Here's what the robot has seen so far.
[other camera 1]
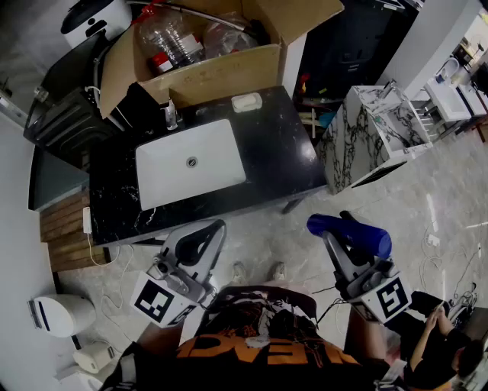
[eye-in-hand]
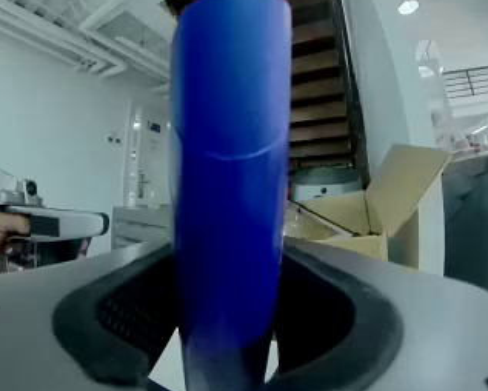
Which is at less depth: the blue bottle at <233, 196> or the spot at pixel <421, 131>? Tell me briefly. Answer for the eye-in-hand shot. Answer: The blue bottle at <233, 196>.
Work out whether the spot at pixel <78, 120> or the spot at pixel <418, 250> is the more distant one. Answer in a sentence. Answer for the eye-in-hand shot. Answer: The spot at pixel <78, 120> is the more distant one.
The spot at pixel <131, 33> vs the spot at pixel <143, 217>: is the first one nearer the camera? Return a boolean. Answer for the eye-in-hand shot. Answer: False
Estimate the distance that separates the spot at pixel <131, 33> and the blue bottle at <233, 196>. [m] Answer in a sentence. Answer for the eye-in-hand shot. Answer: The distance is about 2.74 meters.
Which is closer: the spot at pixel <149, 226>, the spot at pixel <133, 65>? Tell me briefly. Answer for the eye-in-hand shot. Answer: The spot at pixel <149, 226>.
